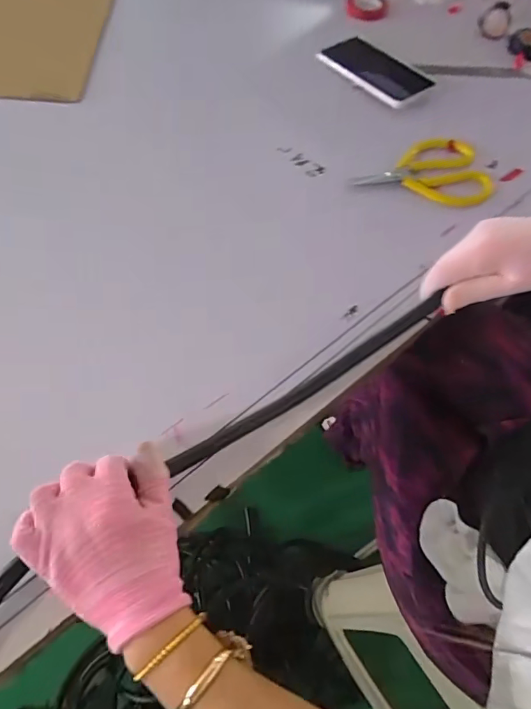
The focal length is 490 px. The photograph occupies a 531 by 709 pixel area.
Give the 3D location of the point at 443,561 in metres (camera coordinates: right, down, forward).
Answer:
(0.167, 0.195, 0.451)

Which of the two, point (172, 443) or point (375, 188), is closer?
point (172, 443)

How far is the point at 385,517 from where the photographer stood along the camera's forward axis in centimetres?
55.6

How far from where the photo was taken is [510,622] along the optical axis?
31.0cm

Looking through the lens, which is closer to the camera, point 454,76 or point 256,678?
point 256,678

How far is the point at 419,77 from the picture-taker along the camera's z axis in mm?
668

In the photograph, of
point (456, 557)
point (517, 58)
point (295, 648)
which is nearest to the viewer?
point (456, 557)

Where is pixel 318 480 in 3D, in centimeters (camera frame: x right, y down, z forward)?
(11.7, 28.1, 107.4)

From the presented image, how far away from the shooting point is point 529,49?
74.5cm

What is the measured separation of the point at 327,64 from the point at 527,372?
1.595 feet

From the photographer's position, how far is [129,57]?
2.017ft

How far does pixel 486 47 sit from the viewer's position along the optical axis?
0.761 meters

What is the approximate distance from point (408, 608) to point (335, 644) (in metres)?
0.463

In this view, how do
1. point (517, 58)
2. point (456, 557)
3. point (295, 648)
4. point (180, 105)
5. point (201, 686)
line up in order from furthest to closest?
point (295, 648), point (517, 58), point (180, 105), point (456, 557), point (201, 686)

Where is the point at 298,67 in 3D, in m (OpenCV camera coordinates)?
(0.045, -0.394, 0.697)

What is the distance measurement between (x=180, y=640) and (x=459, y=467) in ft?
1.137

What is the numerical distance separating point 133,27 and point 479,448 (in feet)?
2.068

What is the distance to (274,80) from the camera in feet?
2.268

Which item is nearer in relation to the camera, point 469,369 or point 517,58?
point 469,369

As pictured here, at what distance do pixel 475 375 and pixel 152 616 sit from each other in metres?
0.442

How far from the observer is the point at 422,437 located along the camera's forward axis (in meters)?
0.559

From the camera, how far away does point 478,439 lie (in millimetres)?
536

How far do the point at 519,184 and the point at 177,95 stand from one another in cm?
44.8
